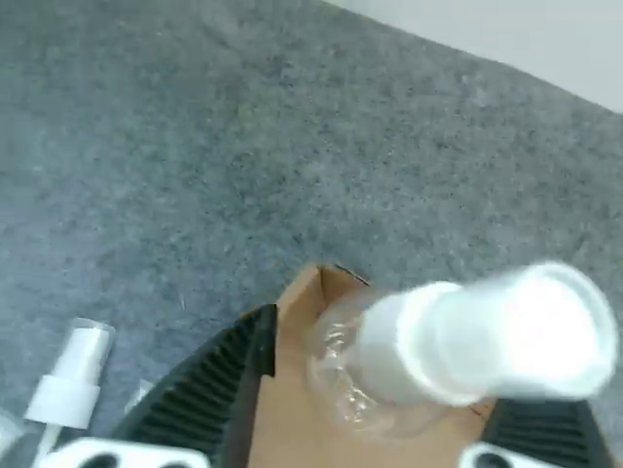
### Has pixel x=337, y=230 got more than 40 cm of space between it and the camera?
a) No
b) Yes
a) No

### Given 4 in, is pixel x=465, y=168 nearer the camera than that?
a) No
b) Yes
a) No

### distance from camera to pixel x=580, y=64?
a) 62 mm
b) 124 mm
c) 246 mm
c) 246 mm

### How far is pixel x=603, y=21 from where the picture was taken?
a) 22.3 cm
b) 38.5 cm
a) 22.3 cm

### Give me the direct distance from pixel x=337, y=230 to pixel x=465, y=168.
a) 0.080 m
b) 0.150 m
a) 0.080 m

